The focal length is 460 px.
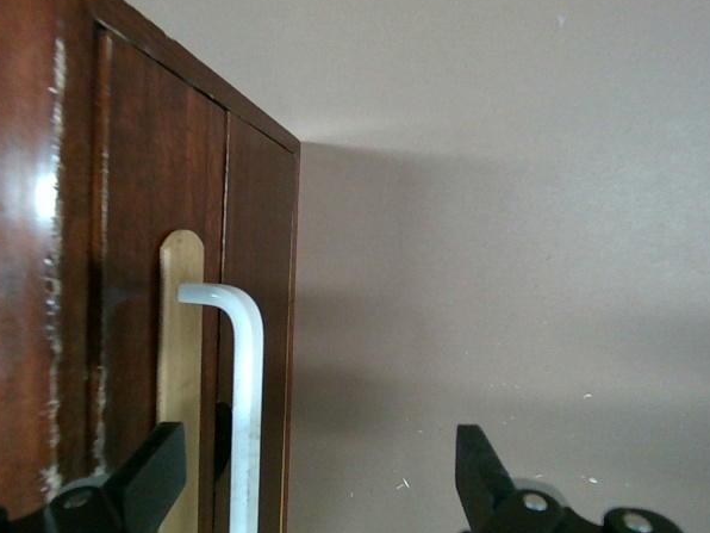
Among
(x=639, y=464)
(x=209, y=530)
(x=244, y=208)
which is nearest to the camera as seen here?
(x=209, y=530)

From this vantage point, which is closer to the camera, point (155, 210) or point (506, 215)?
point (155, 210)

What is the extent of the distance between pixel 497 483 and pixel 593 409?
0.22 metres

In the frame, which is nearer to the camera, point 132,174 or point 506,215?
point 132,174

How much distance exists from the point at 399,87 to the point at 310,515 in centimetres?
31.1

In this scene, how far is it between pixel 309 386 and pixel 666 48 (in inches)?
12.42

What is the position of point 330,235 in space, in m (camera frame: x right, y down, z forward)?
(-0.017, -0.022, 0.327)

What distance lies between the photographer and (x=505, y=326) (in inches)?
11.99

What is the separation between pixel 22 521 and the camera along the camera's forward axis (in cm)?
10.4

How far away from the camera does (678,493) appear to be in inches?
11.24

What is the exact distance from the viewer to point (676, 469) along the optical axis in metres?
0.28

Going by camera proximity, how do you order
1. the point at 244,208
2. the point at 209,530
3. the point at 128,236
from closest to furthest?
the point at 128,236 < the point at 209,530 < the point at 244,208

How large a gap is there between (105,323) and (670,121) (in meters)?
0.32

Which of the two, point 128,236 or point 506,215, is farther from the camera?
point 506,215

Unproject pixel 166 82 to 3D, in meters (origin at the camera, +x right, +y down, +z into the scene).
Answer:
(-0.070, -0.068, 0.169)

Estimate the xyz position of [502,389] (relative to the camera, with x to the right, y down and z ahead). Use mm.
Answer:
(98, 82, 306)

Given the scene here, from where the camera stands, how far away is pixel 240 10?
0.33 metres

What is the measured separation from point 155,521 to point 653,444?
295mm

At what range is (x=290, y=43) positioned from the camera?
1.065 ft

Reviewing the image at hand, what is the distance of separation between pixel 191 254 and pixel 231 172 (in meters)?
0.06

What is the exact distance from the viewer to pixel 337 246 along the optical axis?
32.6 cm

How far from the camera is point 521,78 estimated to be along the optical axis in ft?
0.98

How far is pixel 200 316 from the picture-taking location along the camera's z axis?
0.20 m
